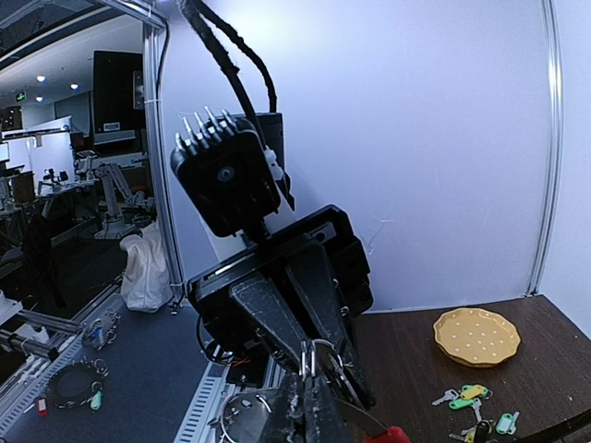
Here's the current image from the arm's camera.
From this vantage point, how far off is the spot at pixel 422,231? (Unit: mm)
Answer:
Around 729 mm.
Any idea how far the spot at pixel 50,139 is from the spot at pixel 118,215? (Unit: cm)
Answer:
About 315.4 cm.
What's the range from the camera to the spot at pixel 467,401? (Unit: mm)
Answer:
The depth is 413 mm.
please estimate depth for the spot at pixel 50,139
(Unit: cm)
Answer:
Around 304.5 cm.
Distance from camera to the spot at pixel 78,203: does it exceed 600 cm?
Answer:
No
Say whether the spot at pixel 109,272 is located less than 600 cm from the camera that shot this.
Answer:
Yes
